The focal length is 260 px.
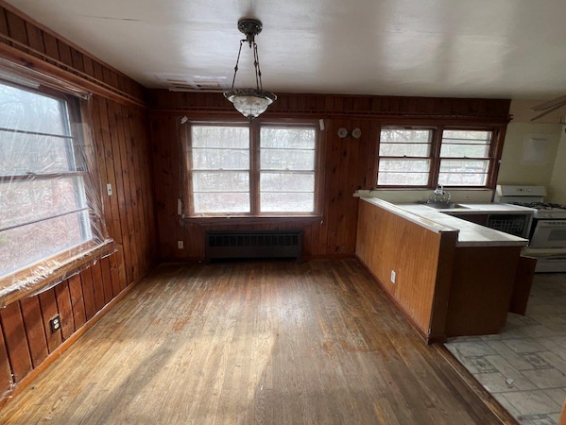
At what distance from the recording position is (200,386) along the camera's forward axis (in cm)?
167

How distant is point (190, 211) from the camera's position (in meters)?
3.51

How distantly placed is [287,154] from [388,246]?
1728mm

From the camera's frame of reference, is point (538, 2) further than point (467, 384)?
No

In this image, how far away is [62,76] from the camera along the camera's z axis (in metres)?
1.87

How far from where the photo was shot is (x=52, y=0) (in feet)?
4.58

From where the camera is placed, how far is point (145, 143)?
3197 mm

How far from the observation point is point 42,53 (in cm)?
169

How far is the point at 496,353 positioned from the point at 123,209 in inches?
138

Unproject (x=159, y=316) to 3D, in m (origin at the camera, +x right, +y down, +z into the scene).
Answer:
(-1.12, 0.94, 2.40)

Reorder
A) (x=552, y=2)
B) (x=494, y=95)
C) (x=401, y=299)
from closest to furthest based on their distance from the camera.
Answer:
(x=552, y=2), (x=401, y=299), (x=494, y=95)

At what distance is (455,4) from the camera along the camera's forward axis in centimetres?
131

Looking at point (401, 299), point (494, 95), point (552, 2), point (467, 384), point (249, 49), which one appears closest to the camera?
point (552, 2)

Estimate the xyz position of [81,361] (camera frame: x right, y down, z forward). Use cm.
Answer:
(-142, 105, 189)

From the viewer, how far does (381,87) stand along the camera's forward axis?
2.91 m

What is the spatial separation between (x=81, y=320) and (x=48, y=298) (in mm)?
433

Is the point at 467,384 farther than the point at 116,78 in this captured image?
No

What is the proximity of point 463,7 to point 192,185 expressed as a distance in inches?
123

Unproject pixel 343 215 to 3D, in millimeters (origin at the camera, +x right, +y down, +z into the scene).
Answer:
(860, 41, 3624)

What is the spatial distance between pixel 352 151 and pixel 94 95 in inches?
112

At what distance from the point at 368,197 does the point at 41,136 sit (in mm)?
3290

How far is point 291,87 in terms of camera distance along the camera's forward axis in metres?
3.02

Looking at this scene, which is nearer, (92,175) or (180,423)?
(180,423)
